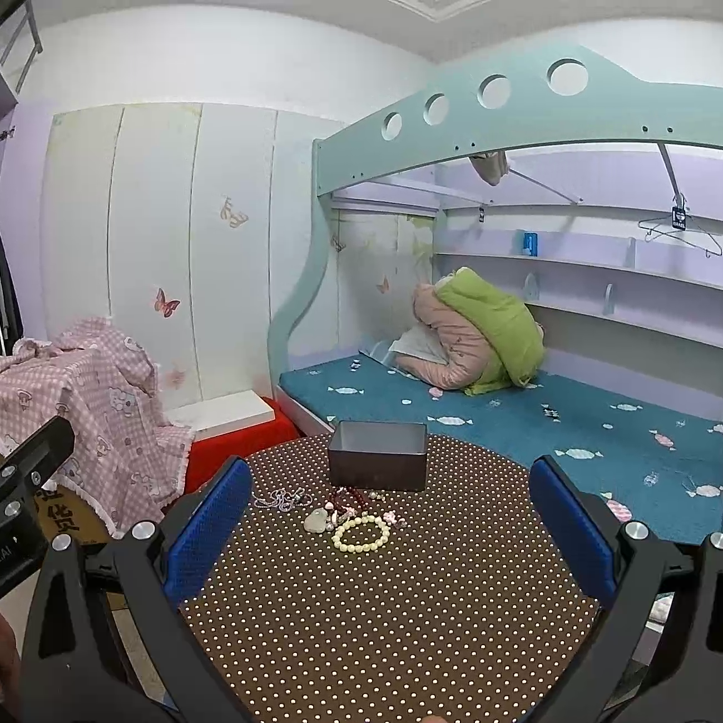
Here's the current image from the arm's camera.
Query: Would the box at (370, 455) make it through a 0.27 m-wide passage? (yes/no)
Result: yes
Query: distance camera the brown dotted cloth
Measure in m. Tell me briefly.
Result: Roughly 0.270 m from the viewpoint.
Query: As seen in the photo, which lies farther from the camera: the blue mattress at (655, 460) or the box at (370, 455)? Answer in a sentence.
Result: The blue mattress is further away.
